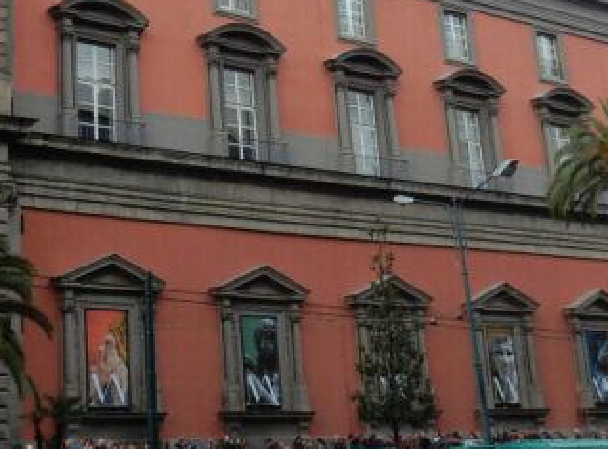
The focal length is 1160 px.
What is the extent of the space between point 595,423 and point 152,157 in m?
17.5

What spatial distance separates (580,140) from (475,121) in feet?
15.3

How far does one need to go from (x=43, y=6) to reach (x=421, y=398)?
1357 cm

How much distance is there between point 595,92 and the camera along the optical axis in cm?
4352

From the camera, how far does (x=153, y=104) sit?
1219 inches

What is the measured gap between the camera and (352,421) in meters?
32.3

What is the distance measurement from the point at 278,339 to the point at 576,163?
413 inches

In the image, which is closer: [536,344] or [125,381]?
[125,381]

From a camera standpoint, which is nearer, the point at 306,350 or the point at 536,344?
the point at 306,350

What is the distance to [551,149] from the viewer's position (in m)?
41.3

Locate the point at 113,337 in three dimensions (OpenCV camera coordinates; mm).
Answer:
(-4619, 2746, 28300)

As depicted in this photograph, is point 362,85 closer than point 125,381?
No

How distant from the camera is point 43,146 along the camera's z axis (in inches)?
1089

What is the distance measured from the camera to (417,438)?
3061 centimetres

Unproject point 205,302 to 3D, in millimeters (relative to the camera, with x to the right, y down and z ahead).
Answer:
(-2556, 2022, 30335)

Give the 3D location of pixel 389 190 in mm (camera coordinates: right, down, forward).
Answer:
(2459, -1033, 34800)

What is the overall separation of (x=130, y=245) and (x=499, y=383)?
13.0m

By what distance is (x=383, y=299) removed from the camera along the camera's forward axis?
2995 cm

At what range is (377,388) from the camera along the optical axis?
29034 mm

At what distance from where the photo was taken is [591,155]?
34.6 meters

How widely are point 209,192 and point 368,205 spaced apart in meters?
5.62
